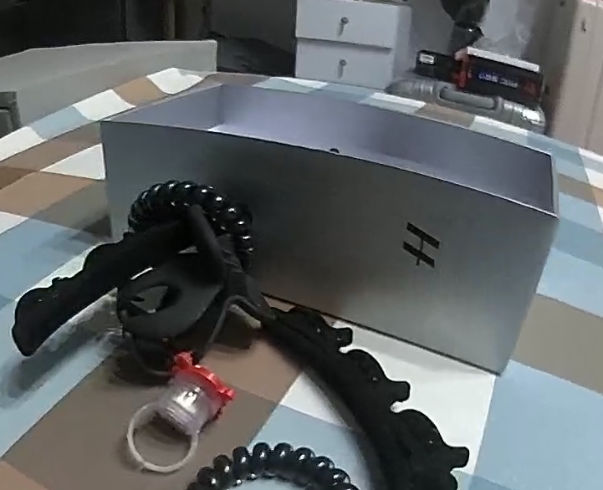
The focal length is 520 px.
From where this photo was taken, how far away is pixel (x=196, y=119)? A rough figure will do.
27 cm
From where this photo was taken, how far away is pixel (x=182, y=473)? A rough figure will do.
13 cm
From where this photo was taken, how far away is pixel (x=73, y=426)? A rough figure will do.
14 cm
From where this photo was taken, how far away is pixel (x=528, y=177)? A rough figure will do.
23 cm
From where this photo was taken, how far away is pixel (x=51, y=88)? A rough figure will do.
45 cm
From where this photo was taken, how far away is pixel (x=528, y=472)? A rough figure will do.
14 cm
